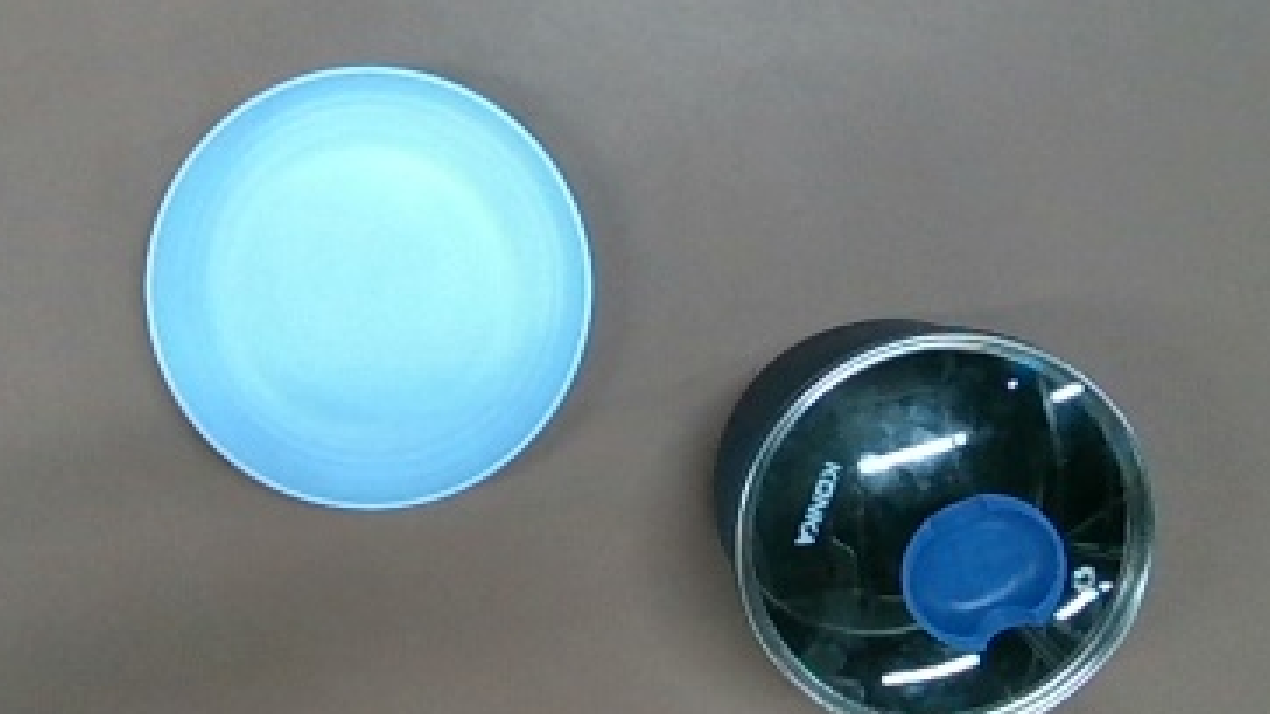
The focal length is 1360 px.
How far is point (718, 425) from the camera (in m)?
0.640
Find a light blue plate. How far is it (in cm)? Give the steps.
Position in the image: (365, 271)
Edges: (148, 287), (589, 287)
Span in the image = 589 − 148 = 441 px
True span ≈ 19.8 cm
Distance = focal length × true span / span in the image = 1360 × 19.8 / 441 = 61.1 cm
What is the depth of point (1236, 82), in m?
0.611
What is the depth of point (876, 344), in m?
0.555
